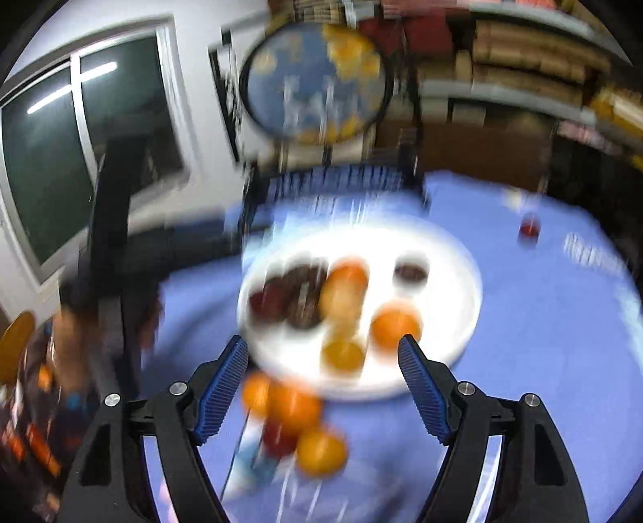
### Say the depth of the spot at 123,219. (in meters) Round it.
around 0.11 m

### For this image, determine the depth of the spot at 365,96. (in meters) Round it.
around 0.40 m

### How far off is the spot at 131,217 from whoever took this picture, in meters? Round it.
around 1.01 m

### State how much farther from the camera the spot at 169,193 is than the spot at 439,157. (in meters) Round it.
around 0.15 m

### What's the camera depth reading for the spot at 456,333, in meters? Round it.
around 0.18 m

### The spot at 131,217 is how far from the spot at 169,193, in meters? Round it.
around 0.25 m

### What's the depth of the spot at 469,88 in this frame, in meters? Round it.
around 0.74 m

